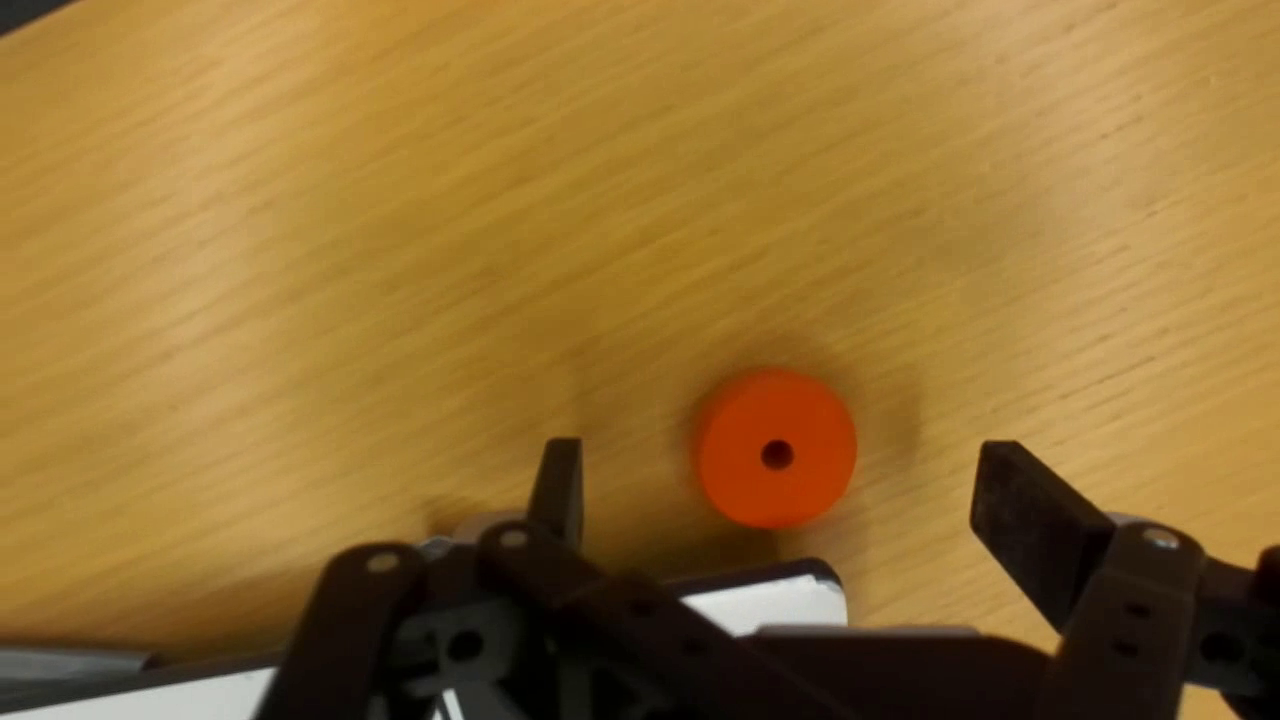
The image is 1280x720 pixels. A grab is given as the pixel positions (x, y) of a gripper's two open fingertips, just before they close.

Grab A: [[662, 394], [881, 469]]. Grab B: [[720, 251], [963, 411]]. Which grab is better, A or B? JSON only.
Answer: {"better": "A", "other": "misses"}

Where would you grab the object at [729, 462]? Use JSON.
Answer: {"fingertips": [[661, 505], [884, 379]]}

